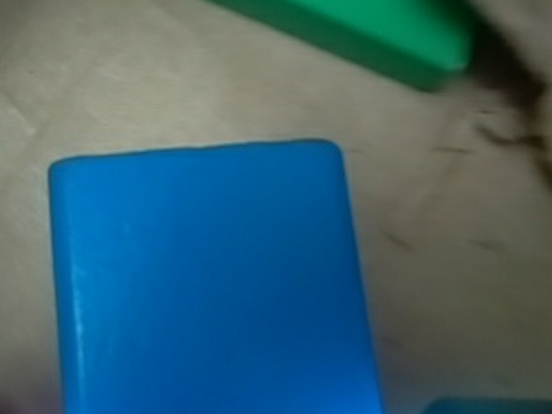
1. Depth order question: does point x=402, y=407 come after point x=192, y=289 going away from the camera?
Yes.
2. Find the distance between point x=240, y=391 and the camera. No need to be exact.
Around 3 inches.
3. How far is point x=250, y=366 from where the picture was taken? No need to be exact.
Around 3 inches.
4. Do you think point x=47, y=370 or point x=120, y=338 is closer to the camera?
Point x=120, y=338.
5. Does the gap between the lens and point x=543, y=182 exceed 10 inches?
No.
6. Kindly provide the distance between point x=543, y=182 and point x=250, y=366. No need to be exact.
Around 3 inches.
